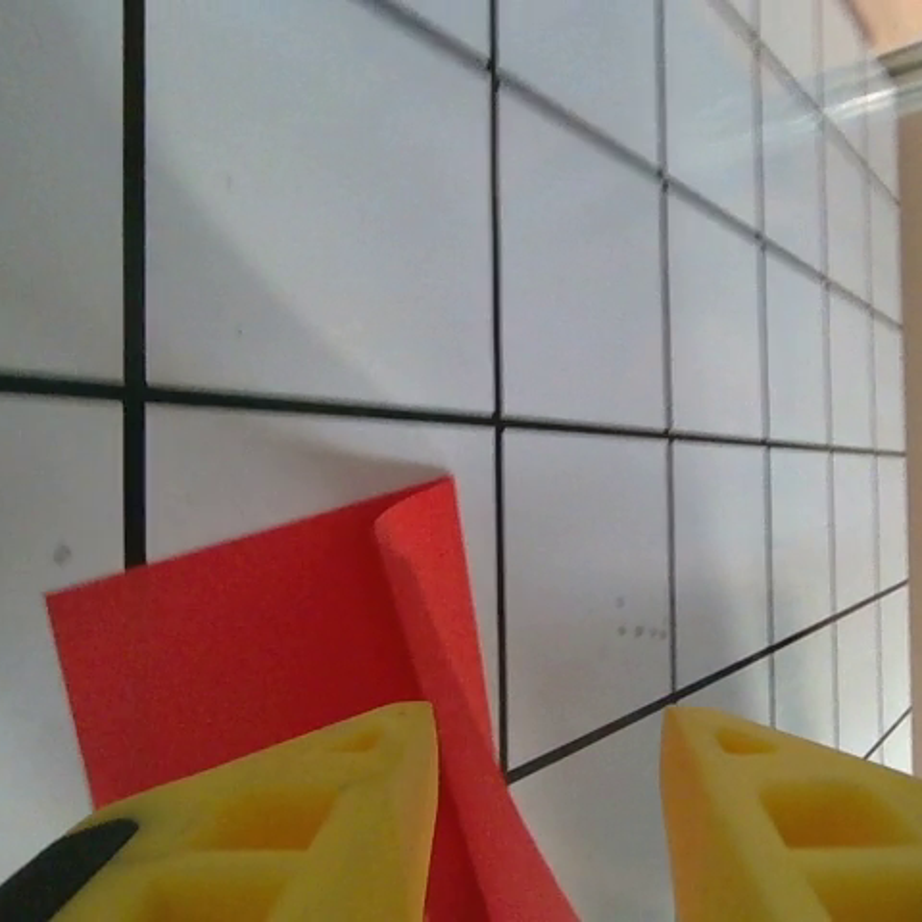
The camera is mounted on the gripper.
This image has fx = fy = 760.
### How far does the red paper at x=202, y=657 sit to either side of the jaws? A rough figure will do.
0.06 m to the left.

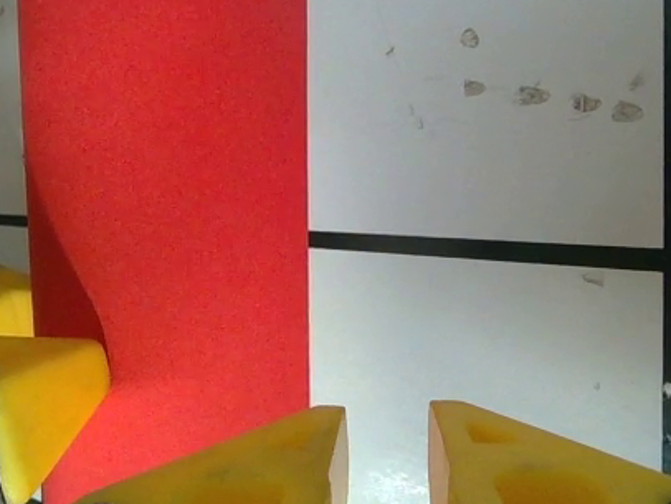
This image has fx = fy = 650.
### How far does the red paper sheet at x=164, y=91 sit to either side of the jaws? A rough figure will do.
0.06 m to the left.

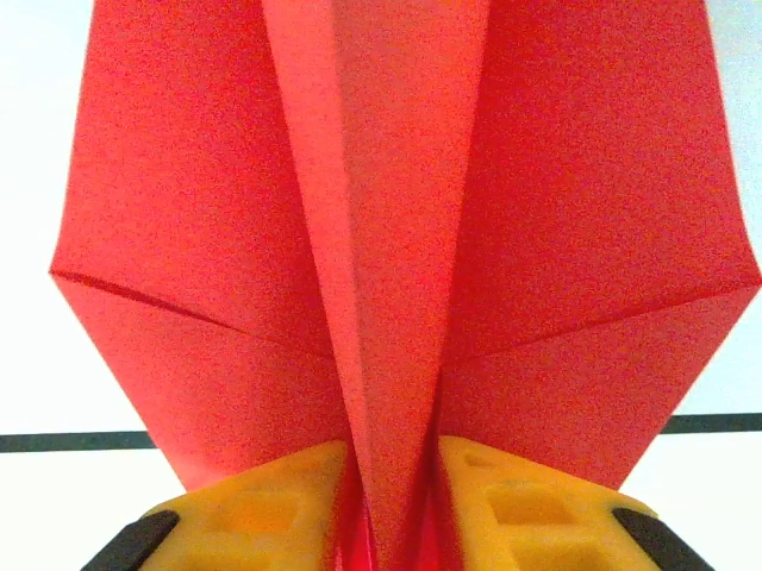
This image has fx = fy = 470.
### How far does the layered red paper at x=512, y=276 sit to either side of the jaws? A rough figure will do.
0.02 m to the right.

